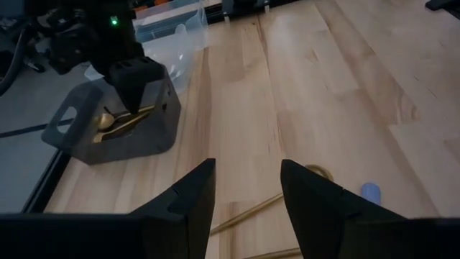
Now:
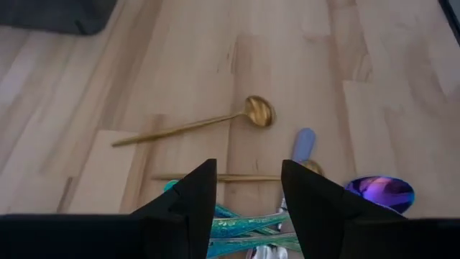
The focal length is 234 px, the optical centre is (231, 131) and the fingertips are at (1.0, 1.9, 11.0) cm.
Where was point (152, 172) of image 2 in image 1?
[237, 257]
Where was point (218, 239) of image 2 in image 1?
out of view
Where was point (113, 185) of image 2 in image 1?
out of view
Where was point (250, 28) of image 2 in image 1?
[285, 104]
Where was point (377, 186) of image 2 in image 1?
out of view
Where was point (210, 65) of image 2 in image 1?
[262, 149]
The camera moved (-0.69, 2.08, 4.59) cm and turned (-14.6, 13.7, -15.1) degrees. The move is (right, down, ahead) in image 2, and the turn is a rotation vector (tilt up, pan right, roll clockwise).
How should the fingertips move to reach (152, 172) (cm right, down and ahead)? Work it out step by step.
In image 1: (237, 257)
Lens distortion: small, but the parallax is too slight for a reliable depth
Estimated depth: about 22.6 cm
Right of the camera = (x - centre x) * depth / focal length = (152 - 231) * 22.6 / 234 = -7.6 cm
Down from the camera = (y - centre y) * depth / focal length = (172 - 131) * 22.6 / 234 = 4.0 cm
Offset = (right, down, depth) - fingertips = (-7.6, 4.0, 22.6) - (1.0, 1.9, 11.0) = (-8.6, 2.1, 11.6) cm
Would the fingertips close on that exact spot? no
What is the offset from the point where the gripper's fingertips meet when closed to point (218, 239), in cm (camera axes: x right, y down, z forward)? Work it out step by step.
In image 1: out of view, so can't triangulate
Estimated depth: about 19.7 cm
Right of the camera = (x - centre x) * depth / focal length = (218 - 231) * 19.7 / 234 = -1.1 cm
Down from the camera = (y - centre y) * depth / focal length = (239 - 131) * 19.7 / 234 = 9.1 cm
Offset = (right, down, depth) - fingertips = (-1.1, 9.1, 19.7) - (1.0, 1.9, 11.0) = (-2.1, 7.2, 8.7) cm
Would the fingertips close on that exact spot? no
